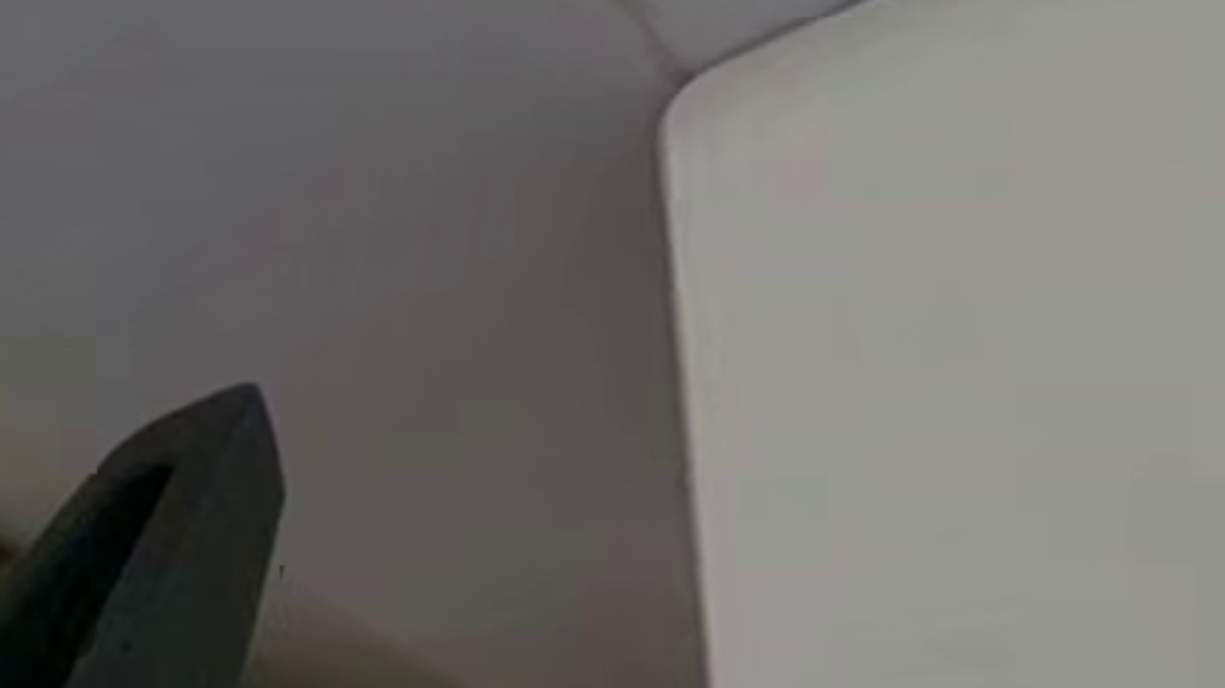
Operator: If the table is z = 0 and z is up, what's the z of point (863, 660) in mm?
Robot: 0 millimeters
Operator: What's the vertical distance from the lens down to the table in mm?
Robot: 559 millimeters
